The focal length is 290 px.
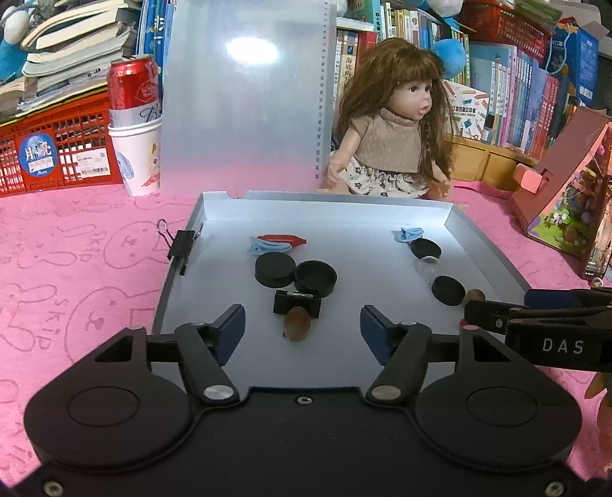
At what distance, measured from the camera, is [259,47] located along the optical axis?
1.004 ft

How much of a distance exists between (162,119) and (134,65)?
0.086 metres

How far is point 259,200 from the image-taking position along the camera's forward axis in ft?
0.959

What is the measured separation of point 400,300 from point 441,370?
7.3 centimetres

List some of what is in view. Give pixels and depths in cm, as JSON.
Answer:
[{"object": "red cap", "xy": [285, 240], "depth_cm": 26.3}, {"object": "red can", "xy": [132, 91], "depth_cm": 24.9}, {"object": "white cup", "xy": [138, 161], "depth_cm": 30.6}, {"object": "black binder clip", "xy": [296, 301], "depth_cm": 19.9}, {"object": "big grey tray", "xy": [493, 252], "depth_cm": 25.4}, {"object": "blue hair clip", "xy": [267, 246], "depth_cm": 24.7}]

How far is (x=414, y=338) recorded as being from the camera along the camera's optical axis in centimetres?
8.6

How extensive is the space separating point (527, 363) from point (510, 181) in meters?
0.584

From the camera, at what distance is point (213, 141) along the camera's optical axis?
1.093 ft

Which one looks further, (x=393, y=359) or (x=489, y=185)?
(x=489, y=185)

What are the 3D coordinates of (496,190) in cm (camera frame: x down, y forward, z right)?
(-10.0, 46.4, 37.8)

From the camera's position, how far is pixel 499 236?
0.346 m

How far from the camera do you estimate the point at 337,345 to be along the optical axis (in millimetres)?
187

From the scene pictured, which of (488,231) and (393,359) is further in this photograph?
(488,231)

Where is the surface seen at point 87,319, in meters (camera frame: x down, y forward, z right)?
(0.062, 0.170, -0.171)

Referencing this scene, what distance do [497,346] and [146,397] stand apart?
100 mm

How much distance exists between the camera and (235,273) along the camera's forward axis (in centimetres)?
23.0

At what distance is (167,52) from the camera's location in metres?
0.288

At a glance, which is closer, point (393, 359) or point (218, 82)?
point (393, 359)
